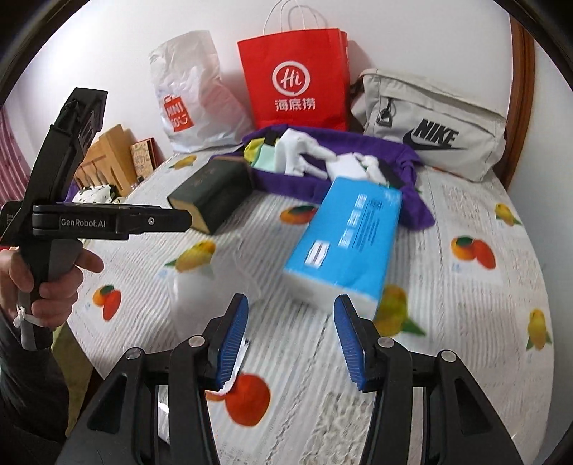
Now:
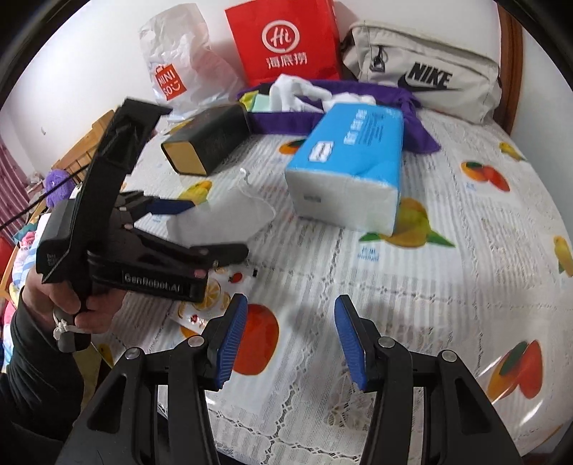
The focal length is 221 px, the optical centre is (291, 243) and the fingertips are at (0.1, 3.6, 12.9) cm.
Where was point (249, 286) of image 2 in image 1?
[247, 358]
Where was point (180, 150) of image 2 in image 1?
[185, 208]
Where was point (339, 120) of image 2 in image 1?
[339, 208]
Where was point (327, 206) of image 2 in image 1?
[317, 300]
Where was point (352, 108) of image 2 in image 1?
[354, 189]
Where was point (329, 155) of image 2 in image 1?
[323, 259]
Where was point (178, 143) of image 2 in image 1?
[184, 202]
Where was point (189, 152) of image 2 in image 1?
[194, 212]
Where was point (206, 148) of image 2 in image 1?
[210, 209]
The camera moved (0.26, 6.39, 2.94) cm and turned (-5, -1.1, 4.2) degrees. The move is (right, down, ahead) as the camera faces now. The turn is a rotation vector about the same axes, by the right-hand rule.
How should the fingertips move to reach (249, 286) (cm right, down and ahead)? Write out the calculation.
In image 1: (247, 358)
Lens distortion: too large to triangulate
Depth by eye ≈ 17.1 cm
Right of the camera = (x - centre x) * depth / focal length = (249 - 291) * 17.1 / 221 = -3.2 cm
Down from the camera = (y - centre y) * depth / focal length = (286 - 243) * 17.1 / 221 = 3.3 cm
Offset = (right, down, depth) - fingertips = (-3.2, 3.3, 17.1) - (0.1, 3.6, 12.9) = (-3.3, -0.3, 4.2) cm
Between the fingers? no
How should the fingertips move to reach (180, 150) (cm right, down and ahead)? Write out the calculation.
In image 1: (185, 208)
Lens distortion: too large to triangulate
Depth by eye ≈ 25.5 cm
Right of the camera ≈ -15.2 cm
Down from the camera ≈ -12.7 cm
Offset = (right, down, depth) - fingertips = (-15.2, -12.7, 25.5) - (0.1, 3.6, 12.9) = (-15.3, -16.3, 12.6) cm
Between the fingers? no
